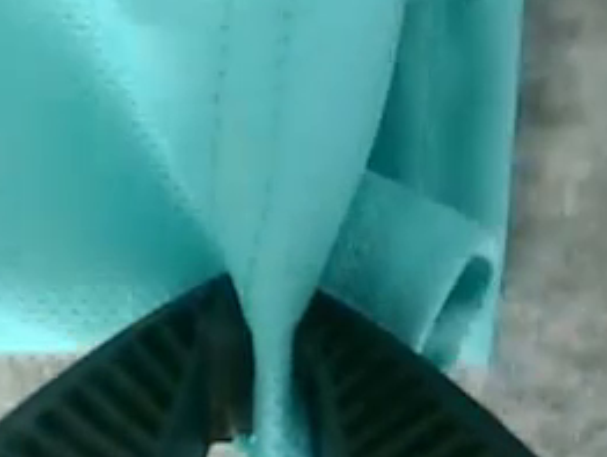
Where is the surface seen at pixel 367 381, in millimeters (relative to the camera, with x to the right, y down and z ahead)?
(7, 16, 112)

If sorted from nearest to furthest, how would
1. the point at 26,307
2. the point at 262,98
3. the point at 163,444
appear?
1. the point at 163,444
2. the point at 262,98
3. the point at 26,307

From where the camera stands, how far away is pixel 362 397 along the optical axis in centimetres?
11.0

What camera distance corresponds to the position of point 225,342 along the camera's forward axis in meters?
0.122

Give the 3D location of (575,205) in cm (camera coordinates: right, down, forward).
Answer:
(4.1, -0.3, 15.5)

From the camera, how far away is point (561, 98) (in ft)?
0.471

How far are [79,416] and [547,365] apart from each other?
95 millimetres

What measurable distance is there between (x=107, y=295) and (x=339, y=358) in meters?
0.043

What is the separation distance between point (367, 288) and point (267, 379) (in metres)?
0.021

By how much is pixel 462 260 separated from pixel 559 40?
0.107ft

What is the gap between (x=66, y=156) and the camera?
14.1 cm

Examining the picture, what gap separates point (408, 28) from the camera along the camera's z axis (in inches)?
5.09

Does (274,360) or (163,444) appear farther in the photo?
(274,360)

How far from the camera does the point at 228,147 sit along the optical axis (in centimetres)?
13.1

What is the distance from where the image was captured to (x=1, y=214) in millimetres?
143

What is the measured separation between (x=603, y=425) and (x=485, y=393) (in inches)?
0.87

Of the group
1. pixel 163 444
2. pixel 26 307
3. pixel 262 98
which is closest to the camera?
pixel 163 444

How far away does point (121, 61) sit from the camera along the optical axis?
13.2 centimetres

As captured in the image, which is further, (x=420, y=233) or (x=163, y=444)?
(x=420, y=233)

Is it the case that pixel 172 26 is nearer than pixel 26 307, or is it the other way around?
pixel 172 26

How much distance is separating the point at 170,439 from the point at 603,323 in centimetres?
9.0

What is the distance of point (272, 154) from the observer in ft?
0.412

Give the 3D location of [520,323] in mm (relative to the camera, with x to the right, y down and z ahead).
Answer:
(35, 15, 171)
